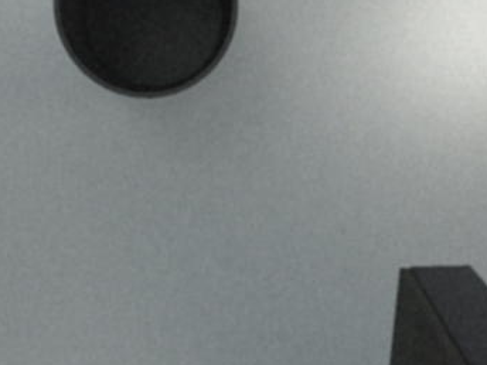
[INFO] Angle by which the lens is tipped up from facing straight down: 12°
